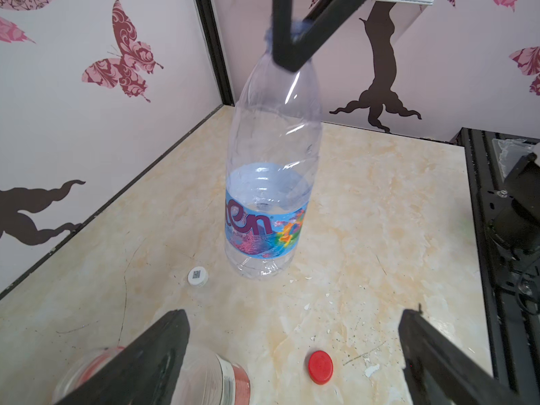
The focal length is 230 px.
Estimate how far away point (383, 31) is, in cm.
53.3
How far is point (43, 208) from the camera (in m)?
0.435
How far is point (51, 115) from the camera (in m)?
0.420
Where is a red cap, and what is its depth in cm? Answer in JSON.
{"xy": [320, 363], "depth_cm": 27.7}
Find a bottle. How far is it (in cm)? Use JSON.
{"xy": [213, 383], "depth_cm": 17.1}
